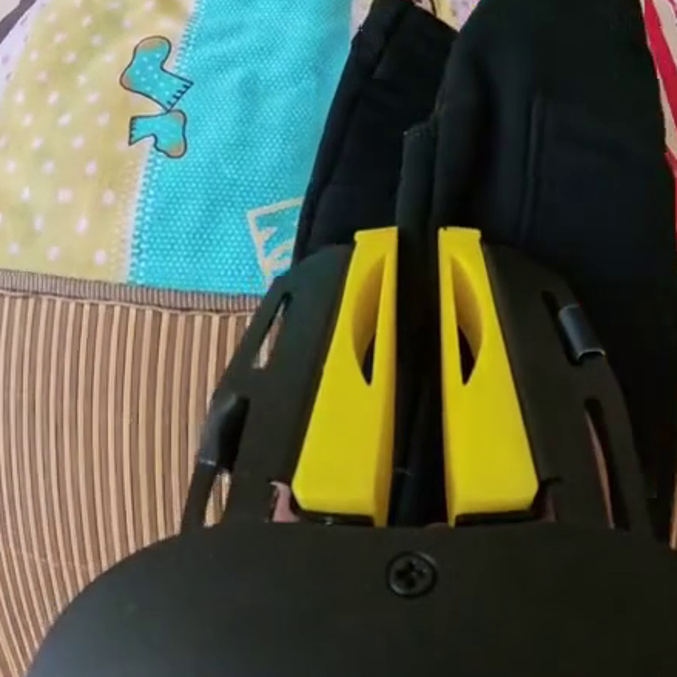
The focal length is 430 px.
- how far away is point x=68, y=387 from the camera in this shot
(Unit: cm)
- Approx. 18.9 cm
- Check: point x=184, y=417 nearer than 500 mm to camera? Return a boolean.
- True
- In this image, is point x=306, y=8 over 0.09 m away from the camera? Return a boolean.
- True
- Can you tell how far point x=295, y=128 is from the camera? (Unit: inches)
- Approx. 8.0 in
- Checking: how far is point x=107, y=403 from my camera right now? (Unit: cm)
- Approx. 19.0 cm
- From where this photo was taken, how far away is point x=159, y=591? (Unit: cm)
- Approx. 5.3 cm
